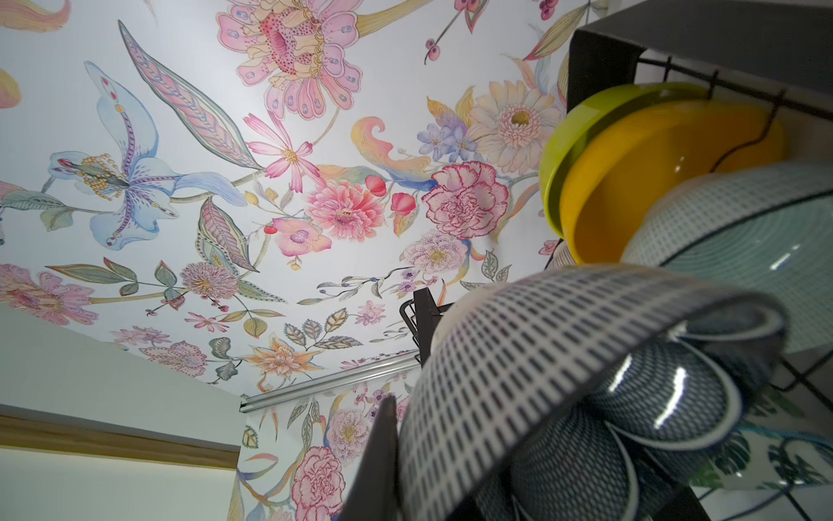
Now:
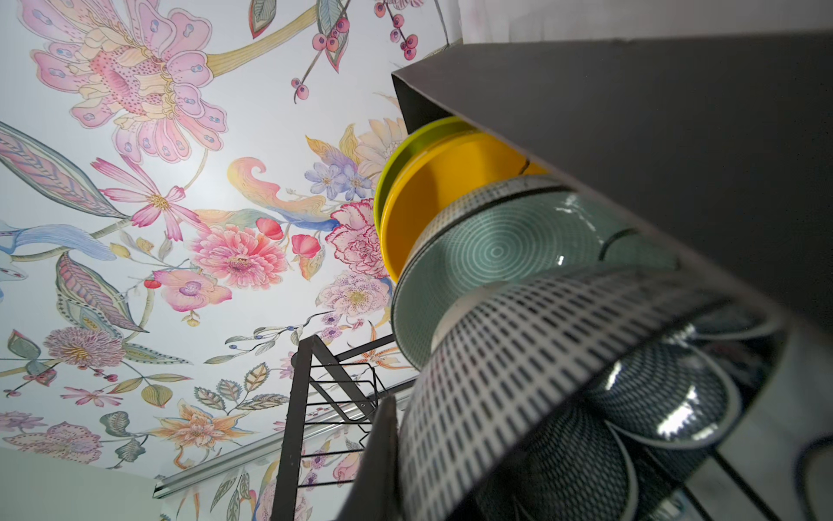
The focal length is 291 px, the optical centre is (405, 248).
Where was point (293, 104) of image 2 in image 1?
[423, 65]
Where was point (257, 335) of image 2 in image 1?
[344, 283]
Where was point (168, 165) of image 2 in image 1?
[304, 122]
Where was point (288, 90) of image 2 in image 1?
[421, 51]
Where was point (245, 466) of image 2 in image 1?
[315, 395]
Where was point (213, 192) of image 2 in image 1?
[336, 148]
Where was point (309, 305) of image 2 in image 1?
[393, 260]
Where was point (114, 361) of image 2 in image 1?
[228, 294]
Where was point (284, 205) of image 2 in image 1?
[393, 164]
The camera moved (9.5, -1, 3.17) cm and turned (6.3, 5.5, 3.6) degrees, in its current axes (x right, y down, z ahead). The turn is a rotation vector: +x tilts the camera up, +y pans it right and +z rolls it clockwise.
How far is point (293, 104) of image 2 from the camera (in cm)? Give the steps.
Same point in image 1: (423, 65)
Lens distortion: small, but non-square pixels can throw off triangulation
Depth by eye: about 30.6 cm
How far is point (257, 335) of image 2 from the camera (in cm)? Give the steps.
Same point in image 1: (344, 283)
Lens distortion: small
Without the rotation = (344, 283) rotated by (-6.3, -5.5, -3.6) degrees = (316, 322)
Disparity in x = 316 - 257 = 59 px
Pixels from centre = 316 - 405 = -89 px
Depth = (focal length * move right - pixels from centre * move ahead) / disparity = (291 * 9.5 - (-89) * 3.17) / 59 = (2764.5 - (-282.13)) / 59 = 3046.63 / 59 = 51.6 cm
